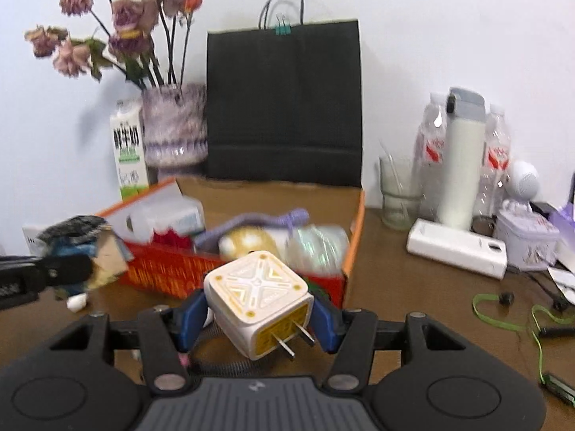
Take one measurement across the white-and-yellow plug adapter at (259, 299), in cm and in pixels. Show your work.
Real span ~ 4.4 cm
Edges: (235, 260), (284, 341)
Span in the image = sqrt((284 - 235)**2 + (341 - 260)**2) = 95 px
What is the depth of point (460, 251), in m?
0.32
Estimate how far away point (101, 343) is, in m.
0.07
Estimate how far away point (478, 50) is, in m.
0.37
